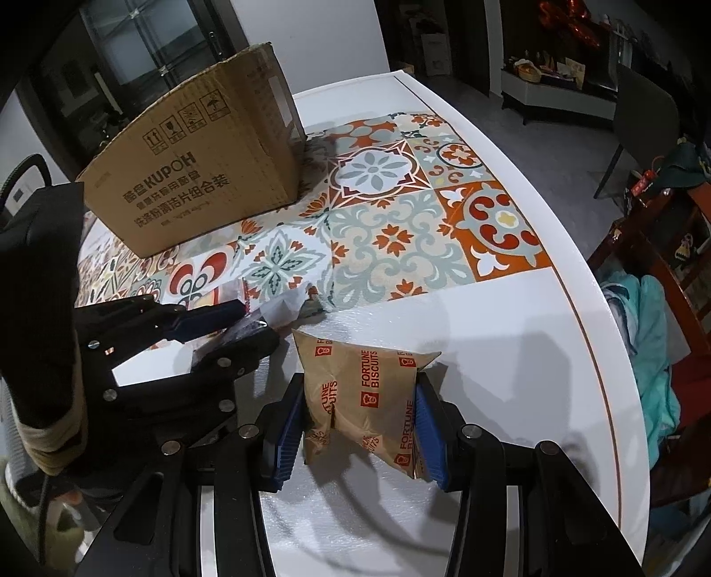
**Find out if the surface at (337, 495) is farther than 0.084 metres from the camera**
Yes

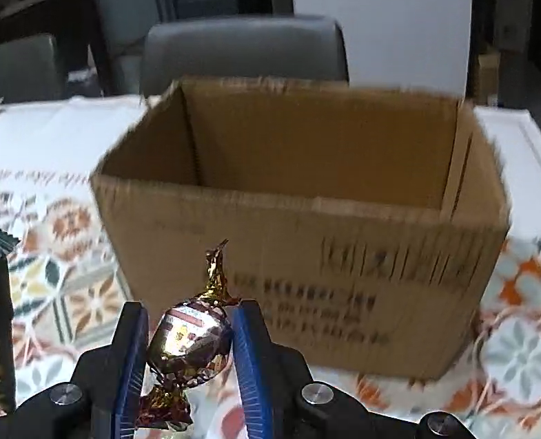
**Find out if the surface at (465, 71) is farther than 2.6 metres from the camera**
No

